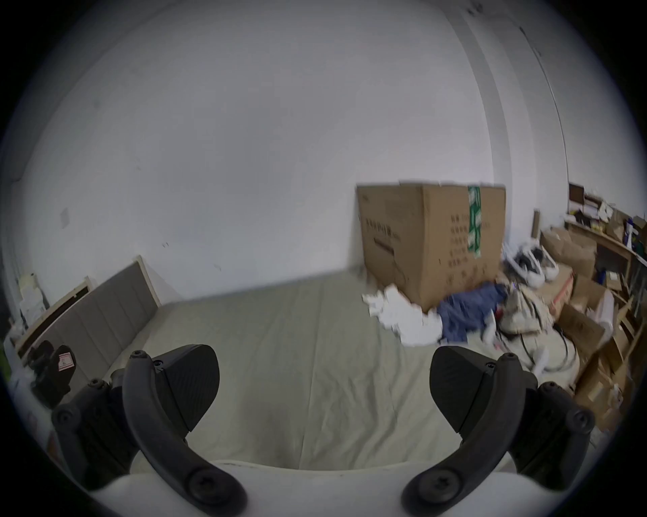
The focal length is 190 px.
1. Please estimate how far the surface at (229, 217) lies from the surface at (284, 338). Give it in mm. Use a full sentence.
The distance of the surface at (229, 217) from the surface at (284, 338) is about 741 millimeters.
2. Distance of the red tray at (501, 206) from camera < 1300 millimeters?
There isn't a red tray in this view.
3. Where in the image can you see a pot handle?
I don't see a pot handle.
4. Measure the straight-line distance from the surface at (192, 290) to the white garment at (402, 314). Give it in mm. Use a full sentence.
The Euclidean distance from the surface at (192, 290) to the white garment at (402, 314) measures 1254 millimeters.
